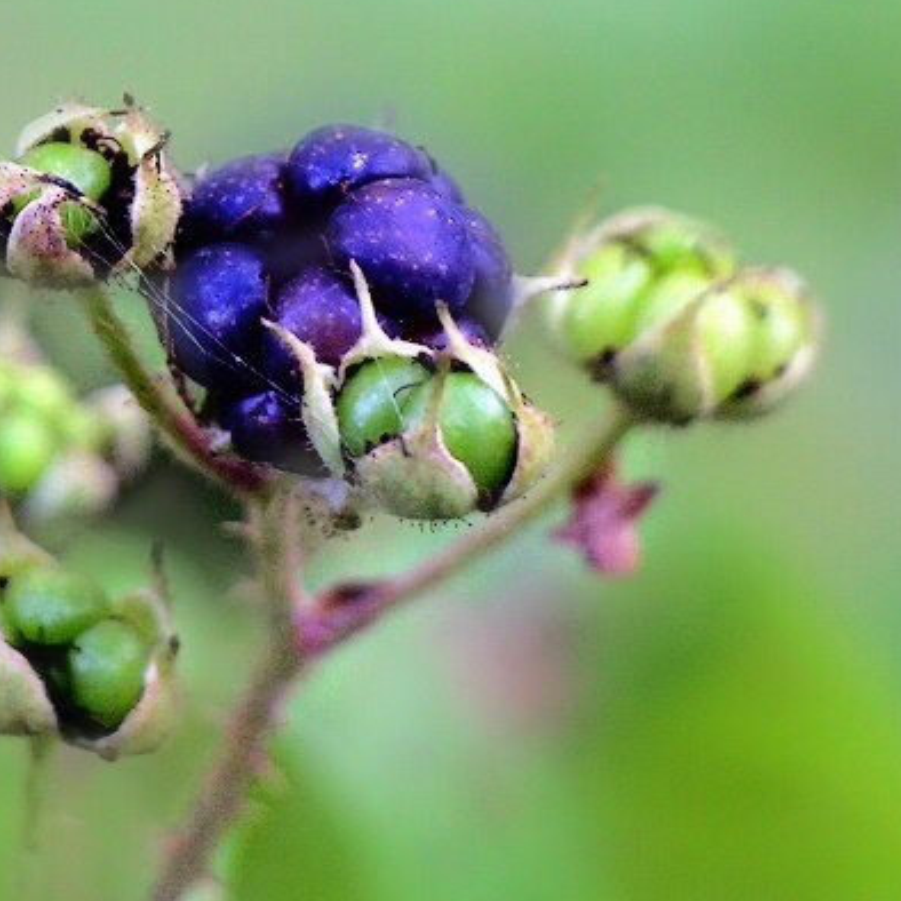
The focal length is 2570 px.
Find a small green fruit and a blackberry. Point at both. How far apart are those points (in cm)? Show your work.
Small green fruit: pixel (479, 431), depth ≈ 9.5 cm
Blackberry: pixel (312, 277), depth ≈ 9.9 cm
Offset in the image plane ≈ 0.8 cm
Depth offset = 9.9 - 9.5 = 0.4 cm
Straight-line distance = √(offset in the image plane² + depth offset²) = √(0.8² + 0.4²) = 0.9 cm
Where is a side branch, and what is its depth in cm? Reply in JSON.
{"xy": [458, 552], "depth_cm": 11.0}
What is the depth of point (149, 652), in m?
0.11
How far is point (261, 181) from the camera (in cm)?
10.2
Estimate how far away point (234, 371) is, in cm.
9.9
